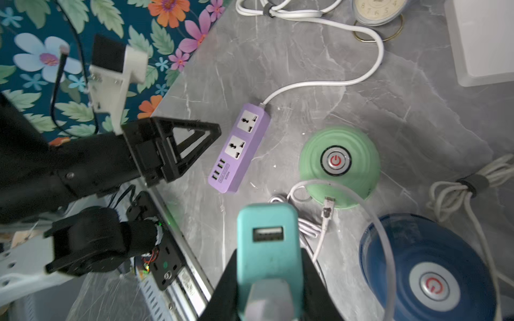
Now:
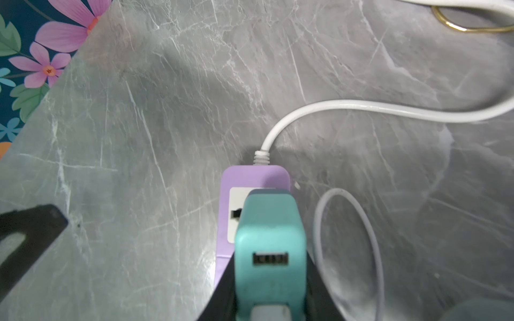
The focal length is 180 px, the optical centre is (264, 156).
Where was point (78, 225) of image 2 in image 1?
hidden
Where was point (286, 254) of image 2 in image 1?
moved
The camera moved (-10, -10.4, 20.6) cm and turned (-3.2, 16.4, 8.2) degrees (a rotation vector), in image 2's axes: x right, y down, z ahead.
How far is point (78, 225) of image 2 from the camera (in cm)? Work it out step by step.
Same point in image 1: hidden, so can't triangulate
Estimated depth ≈ 14.5 cm
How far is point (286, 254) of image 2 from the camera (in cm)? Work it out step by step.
Same point in image 1: it moved, so can't triangulate
Estimated depth ≈ 6.3 cm
